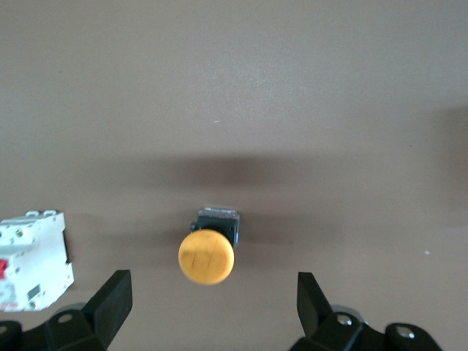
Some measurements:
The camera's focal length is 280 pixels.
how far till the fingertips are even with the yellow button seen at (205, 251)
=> 1.3 inches
